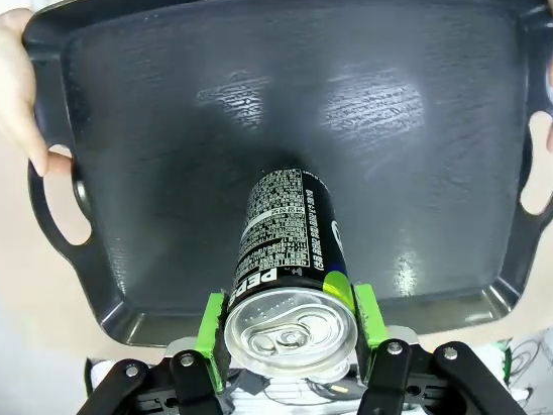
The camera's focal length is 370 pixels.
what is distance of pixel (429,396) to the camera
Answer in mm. 93 mm
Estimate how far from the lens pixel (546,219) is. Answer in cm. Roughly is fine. 24 cm
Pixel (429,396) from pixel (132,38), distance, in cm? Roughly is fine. 25 cm
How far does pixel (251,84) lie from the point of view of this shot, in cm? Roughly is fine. 23 cm
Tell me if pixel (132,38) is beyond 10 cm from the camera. yes
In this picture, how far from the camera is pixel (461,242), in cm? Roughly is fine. 28 cm
